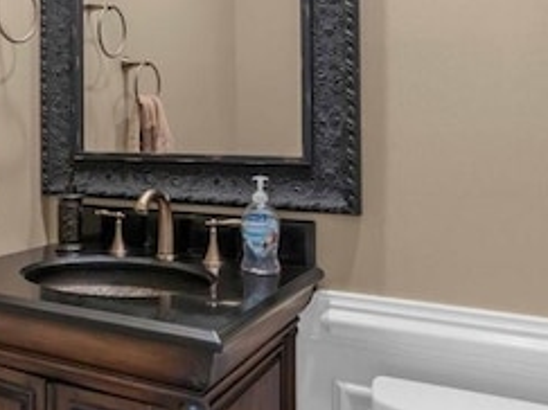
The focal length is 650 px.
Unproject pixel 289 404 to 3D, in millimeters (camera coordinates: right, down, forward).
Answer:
(16, 450, 1621)

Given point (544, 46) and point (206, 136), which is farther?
point (206, 136)

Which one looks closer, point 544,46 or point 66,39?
point 544,46

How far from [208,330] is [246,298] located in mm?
207

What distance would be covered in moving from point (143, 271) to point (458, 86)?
84cm

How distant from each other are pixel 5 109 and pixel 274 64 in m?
0.74

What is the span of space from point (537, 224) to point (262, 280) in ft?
1.82

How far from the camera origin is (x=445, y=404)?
1.42m

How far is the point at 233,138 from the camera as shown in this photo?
1670 millimetres

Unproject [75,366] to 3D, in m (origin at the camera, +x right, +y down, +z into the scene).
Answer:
(-0.38, 0.31, 1.24)

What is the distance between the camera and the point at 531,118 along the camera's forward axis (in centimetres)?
146

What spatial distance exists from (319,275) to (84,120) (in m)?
0.77

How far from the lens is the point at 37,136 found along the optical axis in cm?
180

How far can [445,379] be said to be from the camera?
155cm

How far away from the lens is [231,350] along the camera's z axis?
47.4 inches

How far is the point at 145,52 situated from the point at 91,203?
46 cm

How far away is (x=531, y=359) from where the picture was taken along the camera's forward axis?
147cm

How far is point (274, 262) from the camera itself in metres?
1.52

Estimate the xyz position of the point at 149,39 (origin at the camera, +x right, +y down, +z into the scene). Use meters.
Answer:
(-0.34, -0.45, 1.72)

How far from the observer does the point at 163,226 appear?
1.66 meters
